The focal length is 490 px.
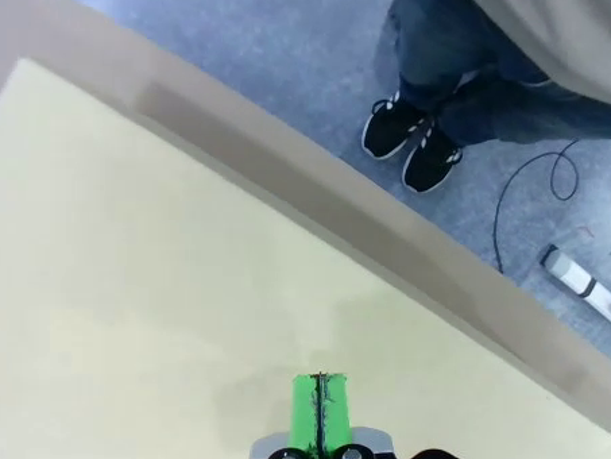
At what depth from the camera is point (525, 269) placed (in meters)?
1.132

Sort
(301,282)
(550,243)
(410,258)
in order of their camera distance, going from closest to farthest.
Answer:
(301,282) < (410,258) < (550,243)

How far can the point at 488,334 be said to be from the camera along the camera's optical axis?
286mm

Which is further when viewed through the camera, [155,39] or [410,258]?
[155,39]

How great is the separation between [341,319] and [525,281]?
1.111 meters

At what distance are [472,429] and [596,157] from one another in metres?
1.201

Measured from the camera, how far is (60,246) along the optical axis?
16.8 centimetres

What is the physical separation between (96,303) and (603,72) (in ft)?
1.068

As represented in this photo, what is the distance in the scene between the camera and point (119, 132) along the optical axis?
0.535ft

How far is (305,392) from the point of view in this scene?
0.128 m

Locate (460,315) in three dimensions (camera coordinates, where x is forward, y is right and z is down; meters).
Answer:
(0.287, 0.096, 0.052)

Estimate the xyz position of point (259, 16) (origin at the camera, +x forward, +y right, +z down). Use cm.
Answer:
(118.7, -12.3, -55.5)

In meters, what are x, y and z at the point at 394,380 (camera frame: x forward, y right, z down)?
(0.167, 0.032, 0.054)

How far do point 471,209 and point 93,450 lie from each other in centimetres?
108.7

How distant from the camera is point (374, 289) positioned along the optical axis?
0.540 feet

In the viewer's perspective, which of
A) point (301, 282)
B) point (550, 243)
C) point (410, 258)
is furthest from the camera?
point (550, 243)

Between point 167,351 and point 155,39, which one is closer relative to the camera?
point 167,351

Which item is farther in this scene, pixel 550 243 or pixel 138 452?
pixel 550 243

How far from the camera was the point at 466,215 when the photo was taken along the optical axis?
1136 millimetres

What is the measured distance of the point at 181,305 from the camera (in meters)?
0.168

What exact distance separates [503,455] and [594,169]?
1186 mm

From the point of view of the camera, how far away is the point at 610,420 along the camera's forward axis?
284mm

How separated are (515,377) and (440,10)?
1.282ft
